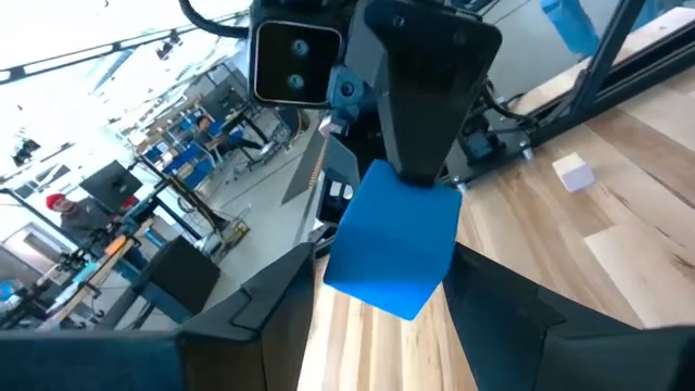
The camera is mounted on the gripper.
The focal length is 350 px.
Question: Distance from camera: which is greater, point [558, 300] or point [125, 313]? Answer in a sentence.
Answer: It's point [125, 313].

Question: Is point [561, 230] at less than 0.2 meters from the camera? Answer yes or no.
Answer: No

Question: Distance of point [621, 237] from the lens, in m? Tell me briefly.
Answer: Roughly 0.34 meters from the viewpoint.

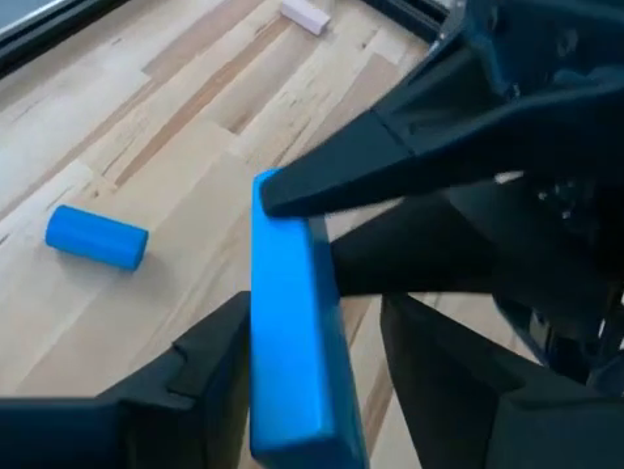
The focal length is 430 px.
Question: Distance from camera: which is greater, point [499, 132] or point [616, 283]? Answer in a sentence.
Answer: It's point [616, 283].

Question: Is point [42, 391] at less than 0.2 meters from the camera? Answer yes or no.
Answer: No

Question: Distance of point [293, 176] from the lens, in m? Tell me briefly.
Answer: Roughly 0.10 meters from the viewpoint.

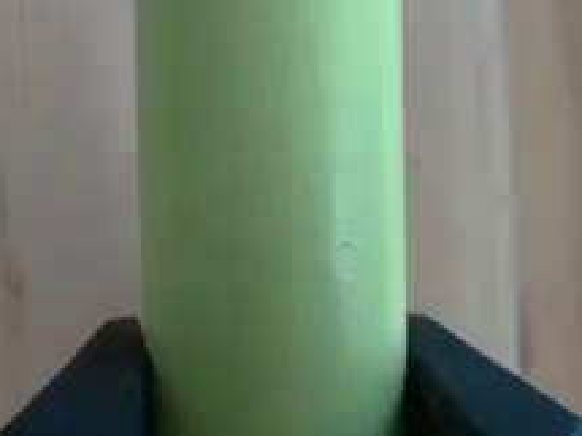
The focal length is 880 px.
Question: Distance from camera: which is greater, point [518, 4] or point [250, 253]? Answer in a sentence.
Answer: It's point [518, 4].

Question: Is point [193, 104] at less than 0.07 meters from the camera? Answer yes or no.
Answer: No

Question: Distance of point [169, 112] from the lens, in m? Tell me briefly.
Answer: Roughly 0.09 meters from the viewpoint.

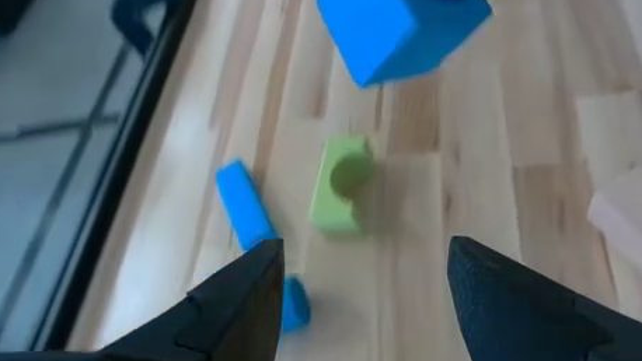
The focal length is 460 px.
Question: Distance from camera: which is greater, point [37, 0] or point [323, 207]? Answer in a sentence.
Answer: It's point [37, 0].

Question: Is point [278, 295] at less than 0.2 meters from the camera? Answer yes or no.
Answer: Yes

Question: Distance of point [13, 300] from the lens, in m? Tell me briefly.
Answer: Roughly 1.71 meters from the viewpoint.

